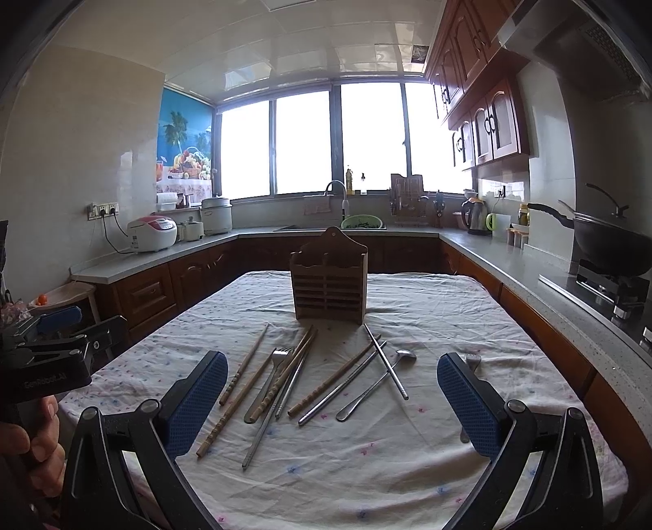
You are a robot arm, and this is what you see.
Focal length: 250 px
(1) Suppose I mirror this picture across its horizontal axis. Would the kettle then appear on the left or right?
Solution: right
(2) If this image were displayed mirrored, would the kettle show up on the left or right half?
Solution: left
